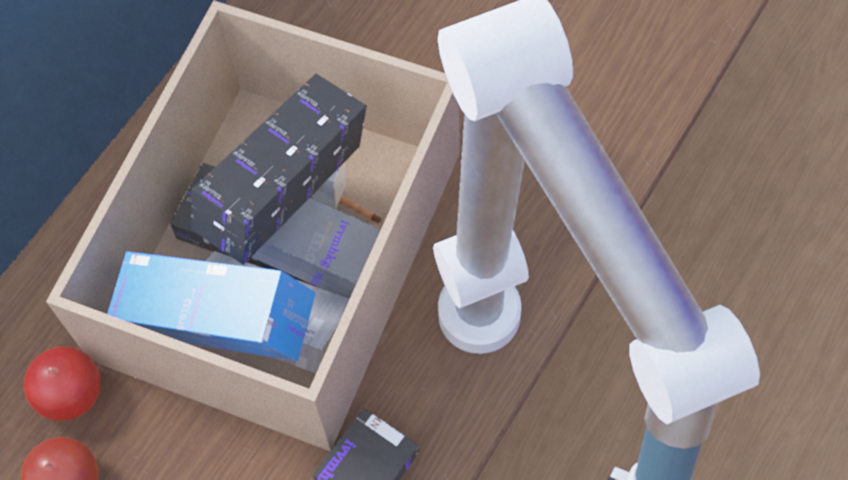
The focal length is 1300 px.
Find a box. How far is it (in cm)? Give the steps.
Position in the image: (277, 168)
Endpoints: (205, 238), (349, 95)
Apparent size = sqrt((349 - 205)^2 + (238 - 95)^2) = 203 px
Actual size ≈ 22.1 cm
Depth = focal length * actual size / apparent size = 1300 * 22.1 / 203 = 141.5 cm
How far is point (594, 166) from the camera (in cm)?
96.4
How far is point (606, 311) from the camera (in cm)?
215.2
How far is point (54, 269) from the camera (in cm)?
153.3
